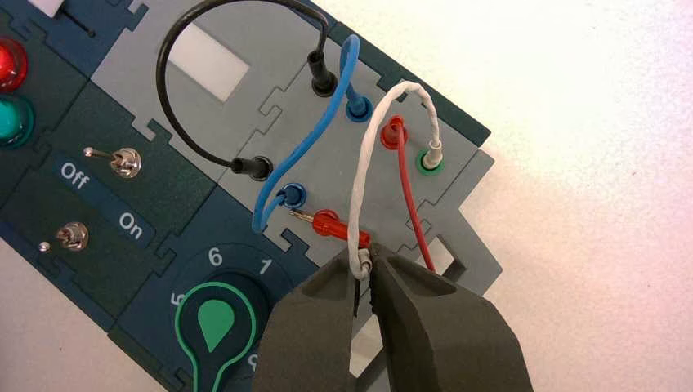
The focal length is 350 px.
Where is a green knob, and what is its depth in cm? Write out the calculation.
Location: (214, 322)
Endpoints: (203, 283), (229, 365)
Span in pixels = sqrt((229 - 203)^2 + (365 - 283)^2) = 86 px
True span: about 4.2 cm
Distance from the camera = focal length * true span / span in pixels = 350 * 4.2 / 86 = 17.1 cm
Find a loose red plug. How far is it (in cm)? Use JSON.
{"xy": [325, 223], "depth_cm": 17.4}
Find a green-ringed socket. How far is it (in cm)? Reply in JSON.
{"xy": [430, 171], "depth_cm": 17.7}
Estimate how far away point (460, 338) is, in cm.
7.1
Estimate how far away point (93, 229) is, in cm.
19.9
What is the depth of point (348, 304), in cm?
8.4
